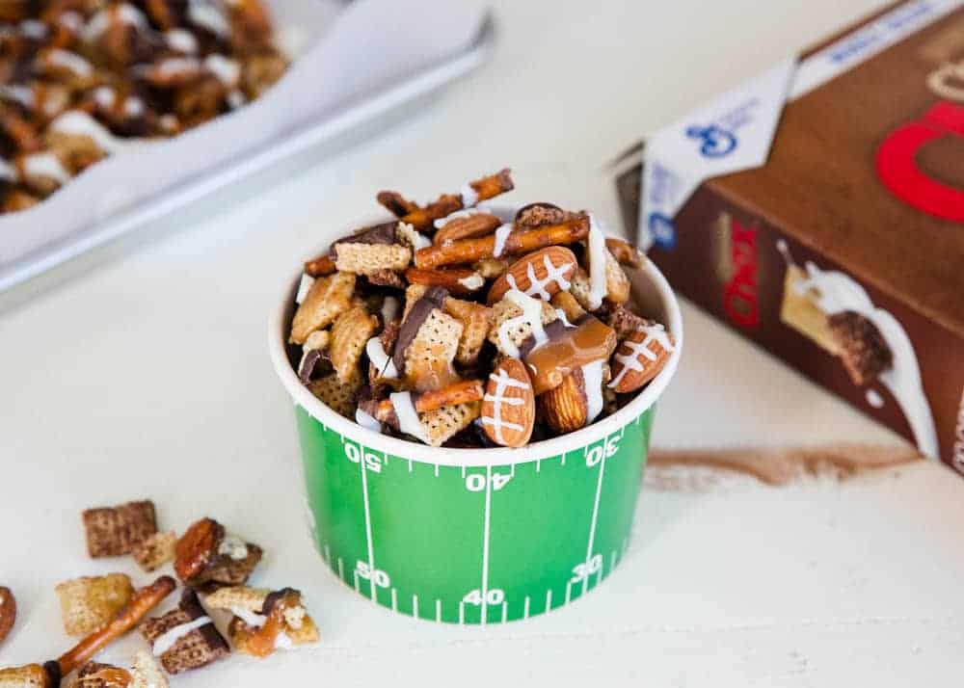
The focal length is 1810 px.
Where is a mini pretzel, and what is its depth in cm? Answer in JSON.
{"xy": [511, 244], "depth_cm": 43.4}
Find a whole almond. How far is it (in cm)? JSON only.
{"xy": [509, 405], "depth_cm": 40.5}
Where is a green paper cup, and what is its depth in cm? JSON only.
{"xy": [475, 499], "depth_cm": 42.4}
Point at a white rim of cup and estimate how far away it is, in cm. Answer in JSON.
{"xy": [470, 454], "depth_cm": 41.1}
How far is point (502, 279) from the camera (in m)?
0.430
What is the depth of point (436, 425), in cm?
41.1
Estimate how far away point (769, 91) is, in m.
0.558
